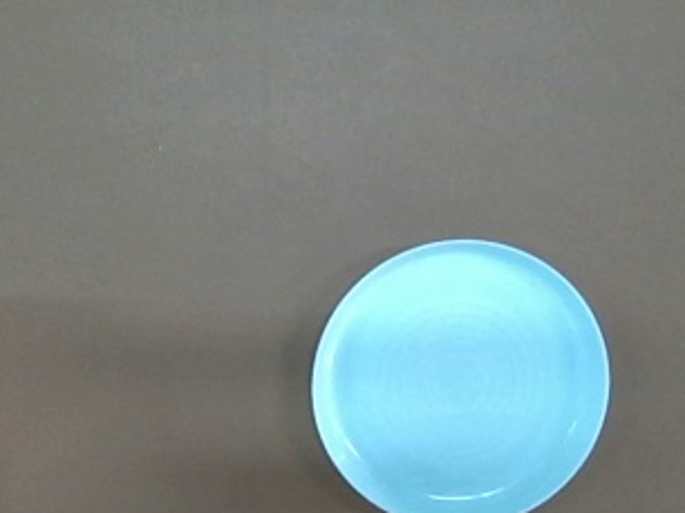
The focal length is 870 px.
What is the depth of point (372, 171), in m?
0.529
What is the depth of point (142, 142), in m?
0.527
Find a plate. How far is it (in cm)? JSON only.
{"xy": [462, 359], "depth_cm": 54.8}
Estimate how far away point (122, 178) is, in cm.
53.2
